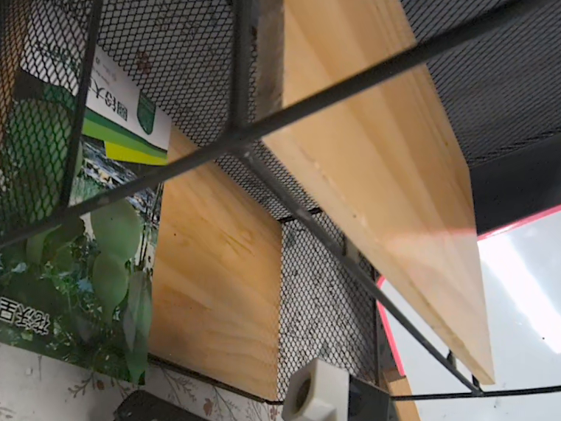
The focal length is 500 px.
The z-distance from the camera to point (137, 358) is 26.3 cm.
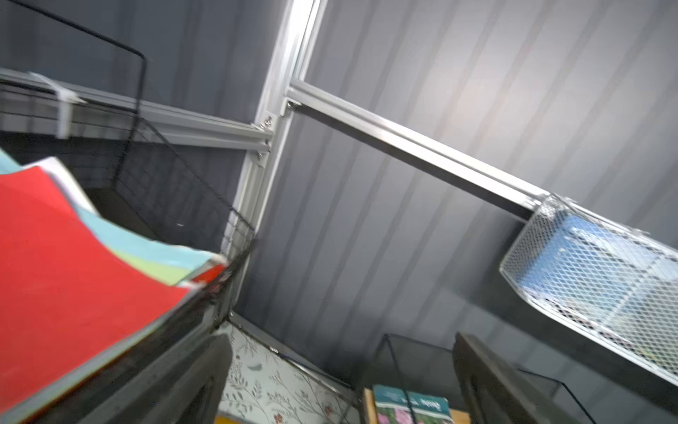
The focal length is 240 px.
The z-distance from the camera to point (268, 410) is 39.9 cm.
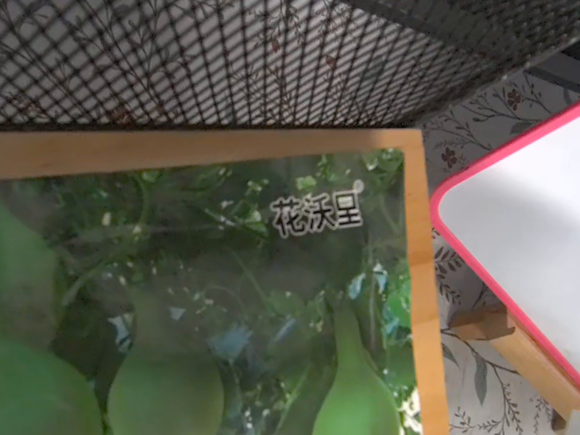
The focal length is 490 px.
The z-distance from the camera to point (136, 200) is 10.8 cm.
